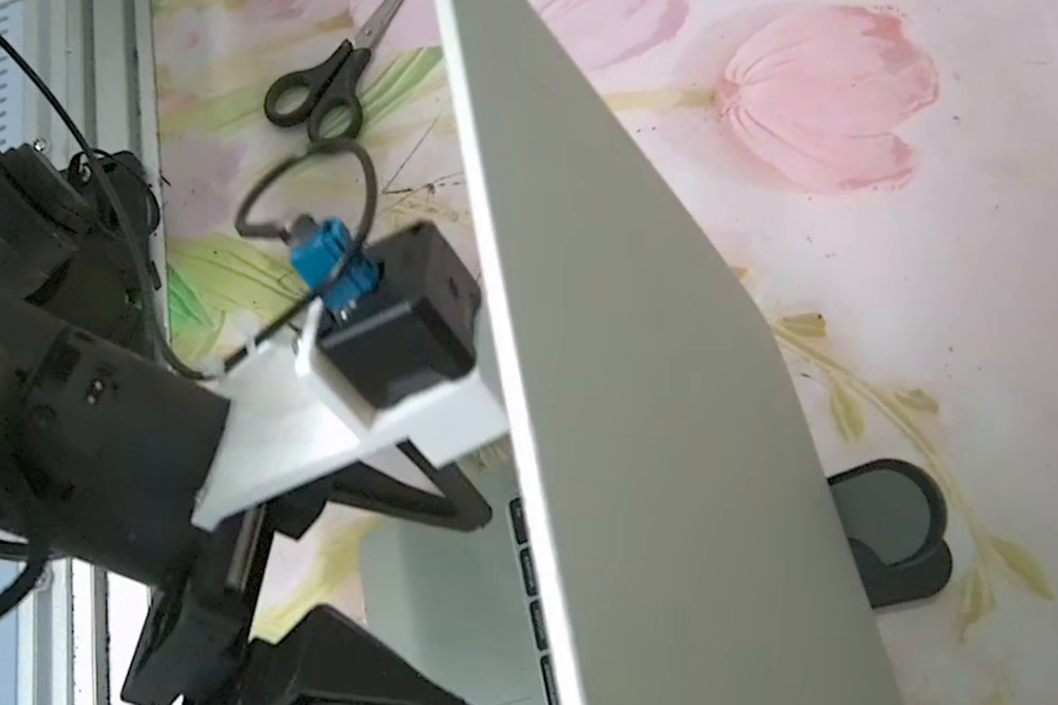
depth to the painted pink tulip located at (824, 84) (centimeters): 46.3
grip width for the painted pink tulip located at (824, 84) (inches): 4.3
